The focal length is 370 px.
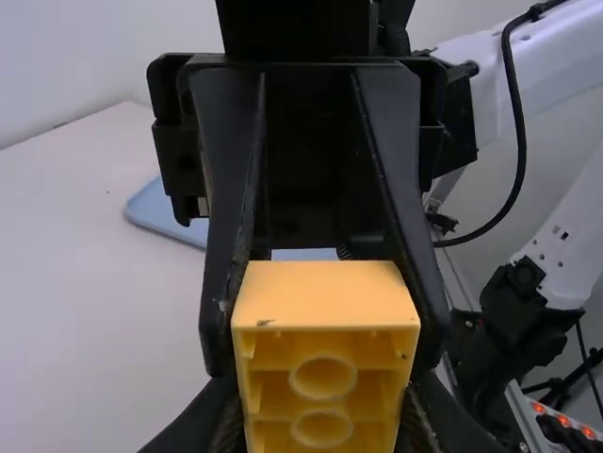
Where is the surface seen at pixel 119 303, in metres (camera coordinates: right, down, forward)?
(-0.209, 0.080, 0.401)

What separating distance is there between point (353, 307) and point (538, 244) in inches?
14.65

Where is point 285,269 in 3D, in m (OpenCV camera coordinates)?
(-0.005, 0.008, 0.077)

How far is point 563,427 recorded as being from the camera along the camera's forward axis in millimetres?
554

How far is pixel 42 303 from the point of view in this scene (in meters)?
0.366

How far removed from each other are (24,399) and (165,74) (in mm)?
312

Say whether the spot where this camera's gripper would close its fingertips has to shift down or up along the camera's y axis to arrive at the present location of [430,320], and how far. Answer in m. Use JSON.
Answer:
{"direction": "up", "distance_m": 0.018}

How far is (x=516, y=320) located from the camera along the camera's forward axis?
1.241 ft

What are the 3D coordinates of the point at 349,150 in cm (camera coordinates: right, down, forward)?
(1.2, -2.5, 11.5)

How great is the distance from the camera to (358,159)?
0.342 feet

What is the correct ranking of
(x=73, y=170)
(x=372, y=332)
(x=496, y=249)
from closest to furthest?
(x=372, y=332)
(x=73, y=170)
(x=496, y=249)

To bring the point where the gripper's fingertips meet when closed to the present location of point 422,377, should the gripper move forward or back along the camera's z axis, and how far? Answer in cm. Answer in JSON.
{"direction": "back", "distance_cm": 2.1}

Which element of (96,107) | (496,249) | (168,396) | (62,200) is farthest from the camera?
(496,249)

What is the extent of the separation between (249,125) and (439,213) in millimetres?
819

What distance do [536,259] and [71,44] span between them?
2.530ft

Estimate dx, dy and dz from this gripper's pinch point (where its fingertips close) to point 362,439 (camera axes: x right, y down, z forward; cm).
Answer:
(1.1, 1.1, -1.5)

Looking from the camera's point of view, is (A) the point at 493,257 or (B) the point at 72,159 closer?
(B) the point at 72,159

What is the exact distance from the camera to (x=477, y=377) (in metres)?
0.430

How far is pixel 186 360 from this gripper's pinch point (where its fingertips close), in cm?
32.5

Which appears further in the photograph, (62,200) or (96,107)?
(96,107)

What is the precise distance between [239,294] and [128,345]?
35.5 centimetres

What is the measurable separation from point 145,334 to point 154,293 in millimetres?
60

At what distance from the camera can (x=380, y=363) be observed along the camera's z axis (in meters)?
0.069

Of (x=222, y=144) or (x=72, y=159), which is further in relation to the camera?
(x=72, y=159)

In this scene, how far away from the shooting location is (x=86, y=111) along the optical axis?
2.416 feet

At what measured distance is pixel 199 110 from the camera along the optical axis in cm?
9.4

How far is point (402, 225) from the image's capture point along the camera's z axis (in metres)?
0.078
